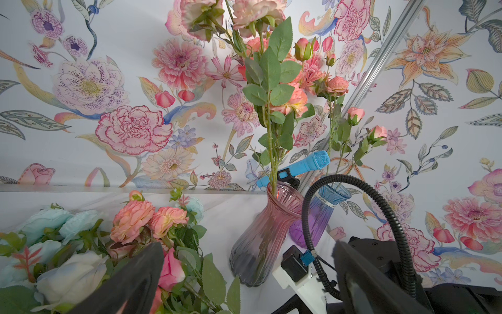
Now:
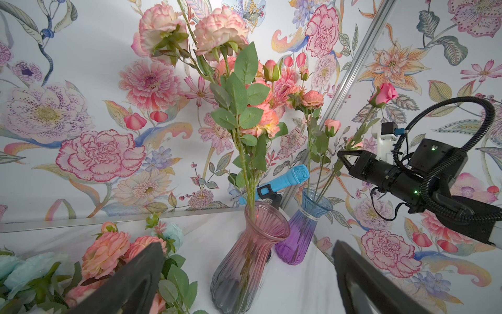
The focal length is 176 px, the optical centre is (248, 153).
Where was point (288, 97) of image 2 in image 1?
[312, 82]
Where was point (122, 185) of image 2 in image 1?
[150, 159]
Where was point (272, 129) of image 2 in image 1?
[300, 108]
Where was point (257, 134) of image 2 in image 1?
[286, 112]
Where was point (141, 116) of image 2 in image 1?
[170, 94]
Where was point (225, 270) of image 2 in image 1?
[243, 245]
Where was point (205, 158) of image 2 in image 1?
[226, 140]
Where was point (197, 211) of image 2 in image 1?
[215, 191]
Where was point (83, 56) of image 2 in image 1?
[122, 32]
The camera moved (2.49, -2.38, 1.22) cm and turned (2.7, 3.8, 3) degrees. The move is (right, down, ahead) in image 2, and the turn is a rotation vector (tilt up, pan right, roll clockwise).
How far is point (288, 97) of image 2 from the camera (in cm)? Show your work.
Same point in image 1: (312, 82)
Lens distortion: small
Without the rotation = (312, 82) rotated by (-2.7, -3.8, -3) degrees = (295, 90)
Disparity in x = 295 - 288 = 7 px, too small to triangulate
Estimated depth ≈ 59.7 cm
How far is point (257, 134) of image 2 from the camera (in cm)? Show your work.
Same point in image 1: (286, 112)
Lens distortion: small
Without the rotation = (286, 112) rotated by (-2.7, -3.8, -3) degrees = (272, 119)
Disparity in x = 272 - 257 = 15 px
Pixels from centre = 272 - 248 = 24 px
Depth = (focal length × move right - pixels from centre × move ahead) / disparity = (176 × 2.49 - 24 × 1.22) / 15 = (438.24 - 29.28) / 15 = 408.96 / 15 = 27.3 cm
